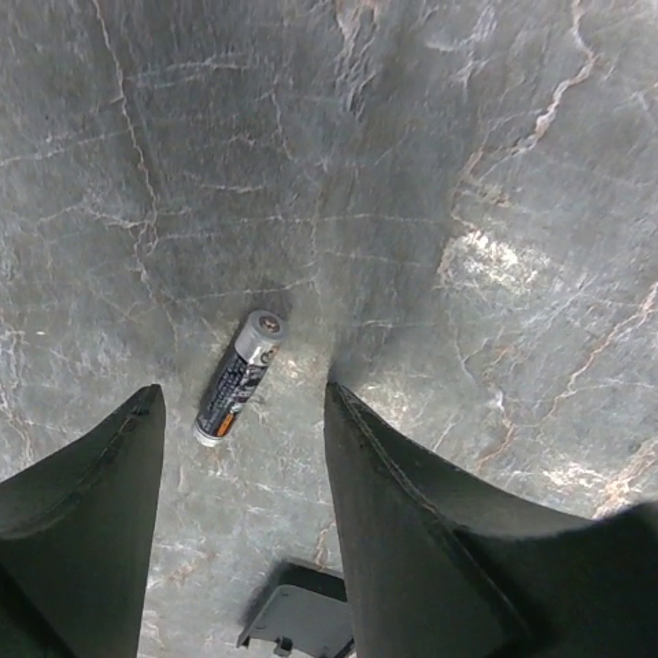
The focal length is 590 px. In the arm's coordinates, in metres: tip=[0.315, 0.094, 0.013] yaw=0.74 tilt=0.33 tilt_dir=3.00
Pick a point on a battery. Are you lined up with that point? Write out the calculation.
Battery: pixel (250, 352)
Spot straight below the gripper: (243, 398)
Gap right in the picture ≈ 0.001 m
Gap up in the picture ≈ 0.015 m
Picture right, in the arm's axes = (cos(yaw), sin(yaw)) = (cos(0.74), sin(0.74)) = (0.738, 0.674)
Picture up, in the arm's axes = (-sin(yaw), cos(yaw)) = (-0.674, 0.738)
Move = gap right · picture right + gap up · picture up = 0.001 · (0.738, 0.674) + 0.015 · (-0.674, 0.738) = (-0.009, 0.012) m
Target = tip + move = (0.315, 0.094) + (-0.009, 0.012) = (0.306, 0.106) m
Length of the move = √((-0.009)² + 0.012²) = 0.015 m
Lined up (within 0.02 m)? 0.015 < 0.02, so yes
